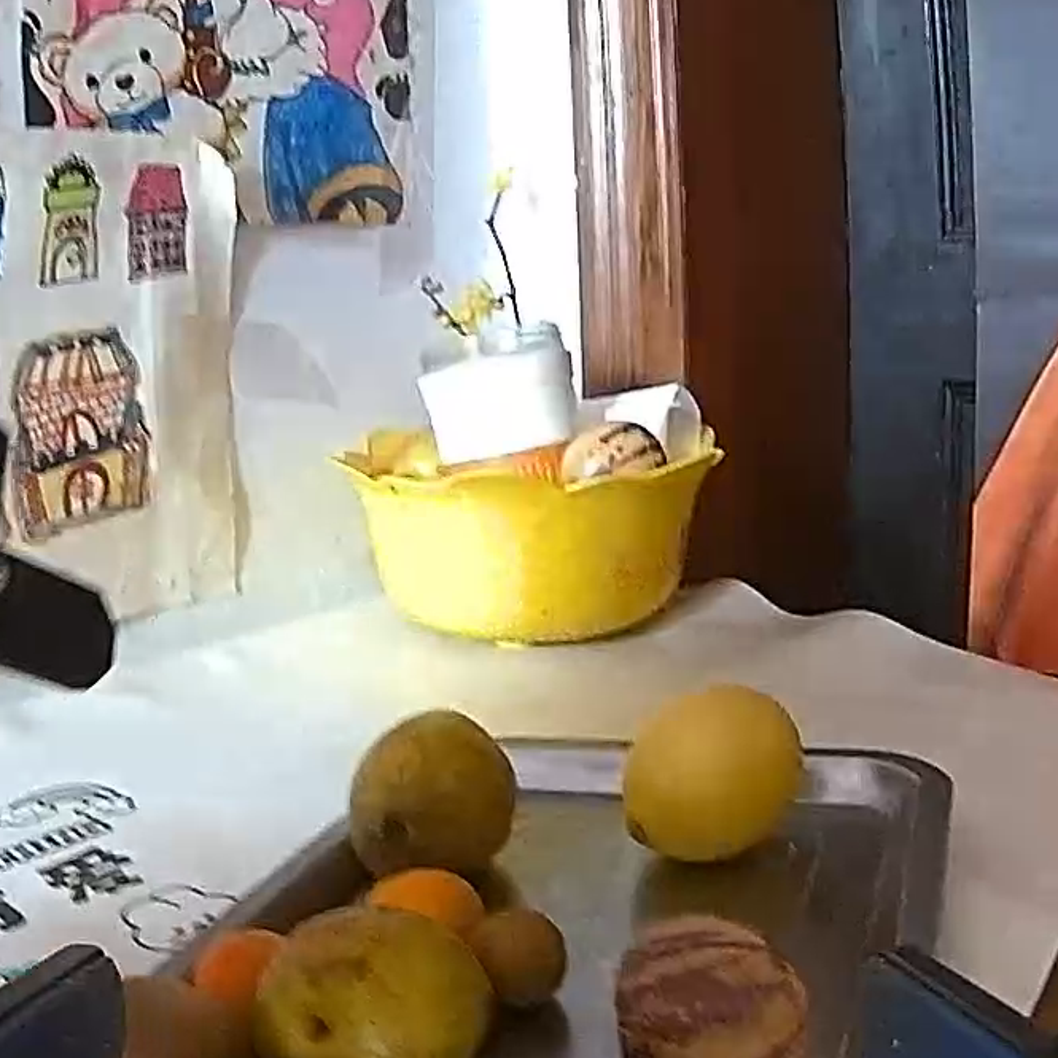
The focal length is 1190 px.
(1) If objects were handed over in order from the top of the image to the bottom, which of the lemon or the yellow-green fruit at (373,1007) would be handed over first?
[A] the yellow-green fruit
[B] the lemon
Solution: B
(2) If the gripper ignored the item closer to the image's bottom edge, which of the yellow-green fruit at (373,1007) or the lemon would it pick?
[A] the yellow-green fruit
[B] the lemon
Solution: B
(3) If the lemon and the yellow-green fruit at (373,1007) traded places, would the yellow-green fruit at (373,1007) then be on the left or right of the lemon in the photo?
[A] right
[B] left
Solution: A
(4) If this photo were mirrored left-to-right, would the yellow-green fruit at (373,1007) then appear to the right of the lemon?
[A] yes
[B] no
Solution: A
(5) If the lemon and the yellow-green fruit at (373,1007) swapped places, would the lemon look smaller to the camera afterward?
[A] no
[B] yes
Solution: A
